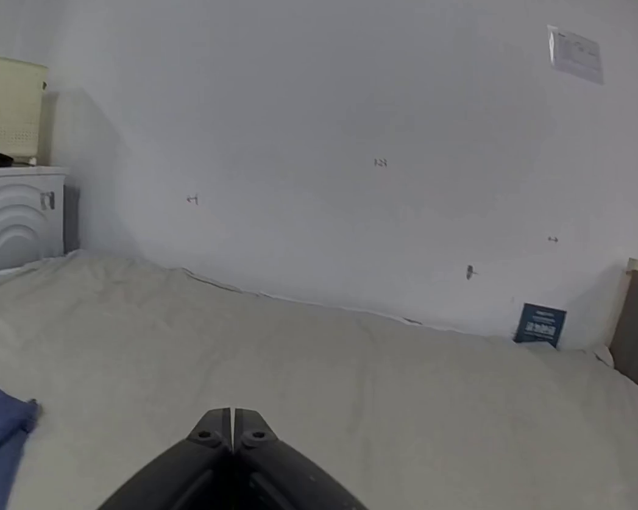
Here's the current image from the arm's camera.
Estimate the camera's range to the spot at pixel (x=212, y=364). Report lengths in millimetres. Roughly 601 mm
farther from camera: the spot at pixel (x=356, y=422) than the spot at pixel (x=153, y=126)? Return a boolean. False
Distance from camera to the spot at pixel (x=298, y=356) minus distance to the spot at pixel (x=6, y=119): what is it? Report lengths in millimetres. Roughly -251 mm
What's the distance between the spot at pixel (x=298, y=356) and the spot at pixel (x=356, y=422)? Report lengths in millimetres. Roughly 231 mm
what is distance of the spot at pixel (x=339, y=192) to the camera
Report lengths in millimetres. Roughly 1102 mm
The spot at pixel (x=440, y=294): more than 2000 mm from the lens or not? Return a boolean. False
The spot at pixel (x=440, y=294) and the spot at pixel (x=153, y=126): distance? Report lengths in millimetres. Roughly 1210 mm
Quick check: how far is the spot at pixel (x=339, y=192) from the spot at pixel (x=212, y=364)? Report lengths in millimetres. Roughly 694 mm
